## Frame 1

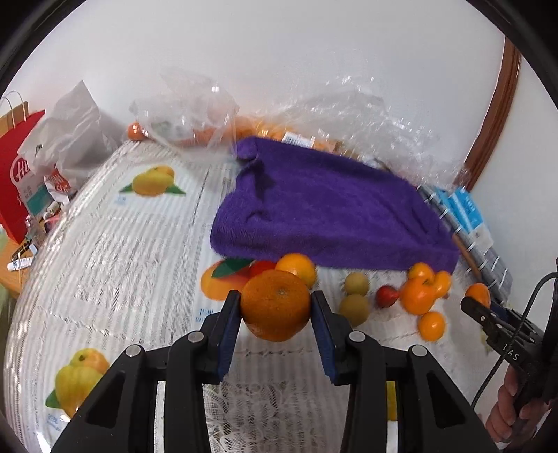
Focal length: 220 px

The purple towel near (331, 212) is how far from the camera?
10.6 inches

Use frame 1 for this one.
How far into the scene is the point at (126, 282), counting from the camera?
5.7 inches

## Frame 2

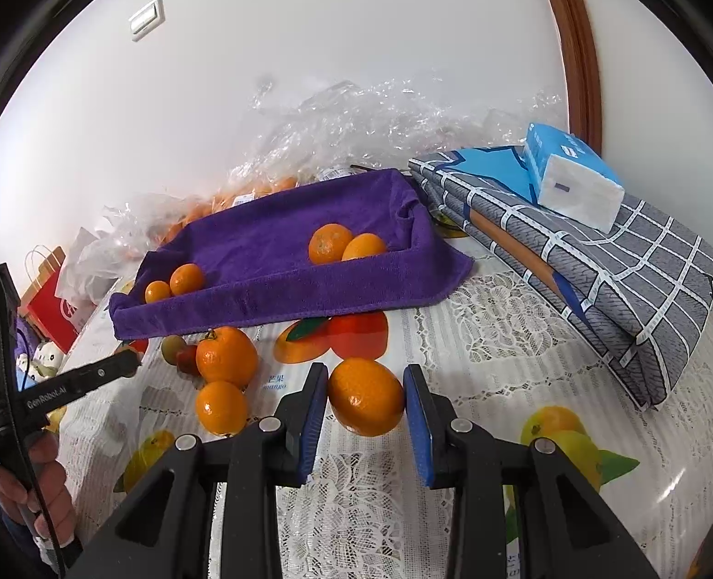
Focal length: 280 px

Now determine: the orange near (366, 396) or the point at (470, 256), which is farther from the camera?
The point at (470, 256)

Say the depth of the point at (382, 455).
4.8 inches

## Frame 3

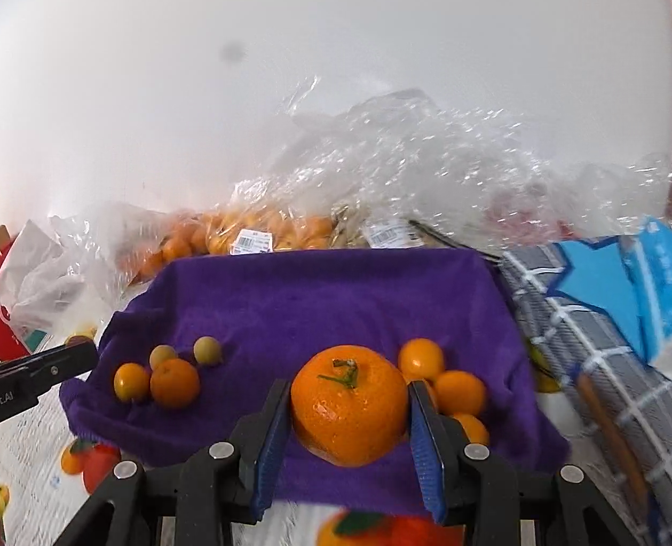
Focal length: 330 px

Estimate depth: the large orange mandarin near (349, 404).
3.9 inches

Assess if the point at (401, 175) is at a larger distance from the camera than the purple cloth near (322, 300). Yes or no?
Yes

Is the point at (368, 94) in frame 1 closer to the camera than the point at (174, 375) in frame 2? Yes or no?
No

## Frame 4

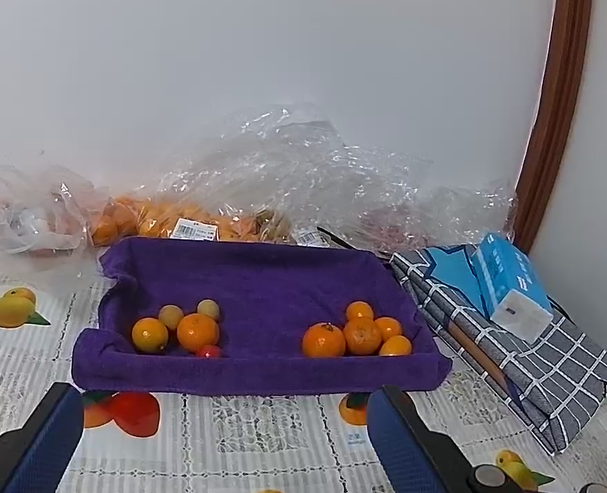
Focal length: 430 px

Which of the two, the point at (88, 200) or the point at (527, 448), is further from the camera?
The point at (88, 200)

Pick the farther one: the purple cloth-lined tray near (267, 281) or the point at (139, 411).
The purple cloth-lined tray near (267, 281)

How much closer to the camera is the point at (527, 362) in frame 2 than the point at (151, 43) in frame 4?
15.2 inches

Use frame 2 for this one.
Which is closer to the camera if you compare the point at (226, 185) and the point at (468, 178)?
The point at (468, 178)

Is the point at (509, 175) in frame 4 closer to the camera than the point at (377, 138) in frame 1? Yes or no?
No

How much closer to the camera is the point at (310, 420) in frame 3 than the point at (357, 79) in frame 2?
11.2 inches

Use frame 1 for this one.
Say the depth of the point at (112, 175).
8.8 inches

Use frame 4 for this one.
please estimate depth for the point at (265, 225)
23.6 inches

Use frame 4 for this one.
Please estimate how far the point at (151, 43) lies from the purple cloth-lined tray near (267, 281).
14.6 inches

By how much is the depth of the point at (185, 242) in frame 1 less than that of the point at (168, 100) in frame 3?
8.0 inches

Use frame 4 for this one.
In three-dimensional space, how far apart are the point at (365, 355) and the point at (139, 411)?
9.2 inches

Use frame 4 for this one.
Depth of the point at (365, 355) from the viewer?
17.0 inches

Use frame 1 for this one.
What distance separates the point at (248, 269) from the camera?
7.3 inches

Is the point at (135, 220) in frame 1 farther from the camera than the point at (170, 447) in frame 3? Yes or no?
Yes

